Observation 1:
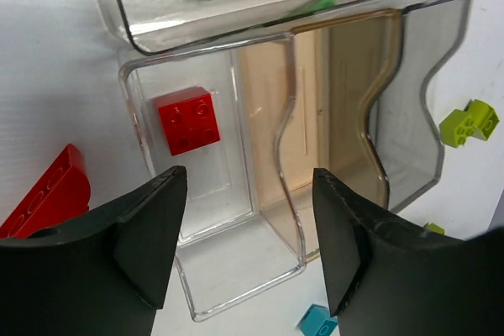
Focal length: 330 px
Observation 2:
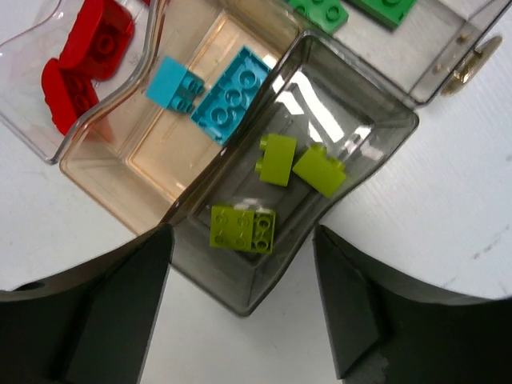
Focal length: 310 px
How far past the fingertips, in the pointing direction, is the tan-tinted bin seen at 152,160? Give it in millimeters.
The axial distance from the jaws to the tan-tinted bin seen at 152,160 is 107mm.

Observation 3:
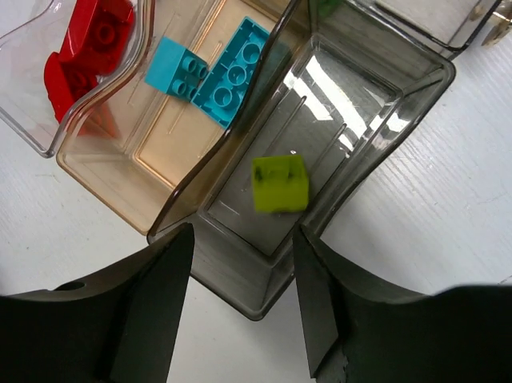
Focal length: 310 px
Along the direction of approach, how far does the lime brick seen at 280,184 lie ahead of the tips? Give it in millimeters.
For the fingertips to be even with the lime brick seen at 280,184, the arm must advance 49mm.

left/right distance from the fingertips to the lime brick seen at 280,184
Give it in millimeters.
The lateral shift required before the jaws line up with the lime brick seen at 280,184 is 21mm right.

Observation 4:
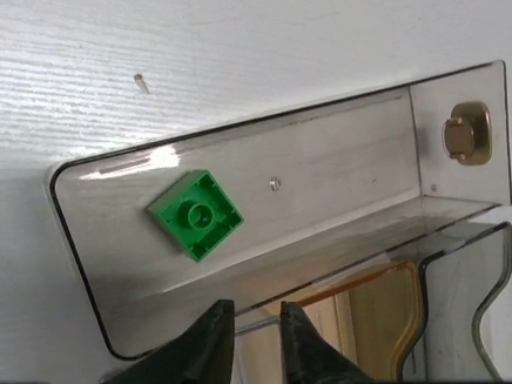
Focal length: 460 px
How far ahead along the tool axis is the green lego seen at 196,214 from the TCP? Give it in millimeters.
The remaining forward travel before the fingers are even with the green lego seen at 196,214 is 75mm.

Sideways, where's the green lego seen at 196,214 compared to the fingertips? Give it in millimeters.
Compared with the fingertips, the green lego seen at 196,214 sits off to the side by 32mm left.

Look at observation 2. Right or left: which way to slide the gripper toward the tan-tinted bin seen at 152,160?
To grasp the tan-tinted bin seen at 152,160, the jaws have to slide left.

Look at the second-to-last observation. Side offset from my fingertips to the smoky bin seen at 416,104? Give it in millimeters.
I need to move sideways to line up with the smoky bin seen at 416,104, and the move is 84mm right.

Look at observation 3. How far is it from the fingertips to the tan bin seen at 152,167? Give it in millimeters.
Distance from the claw tips to the tan bin seen at 152,167 is estimated at 131mm.

